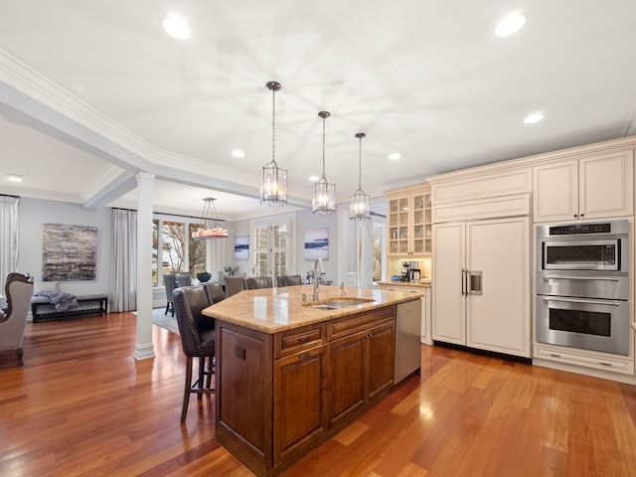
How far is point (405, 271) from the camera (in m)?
5.191
